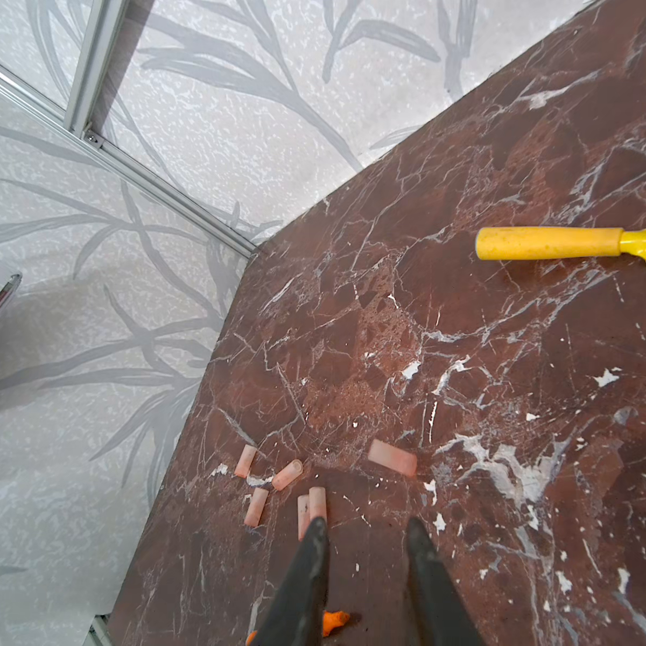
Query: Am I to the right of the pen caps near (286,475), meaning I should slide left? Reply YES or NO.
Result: YES
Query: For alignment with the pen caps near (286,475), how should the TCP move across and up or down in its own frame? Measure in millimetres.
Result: Left: 75 millimetres and down: 222 millimetres
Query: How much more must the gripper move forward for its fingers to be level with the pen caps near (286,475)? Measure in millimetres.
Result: About 220 millimetres
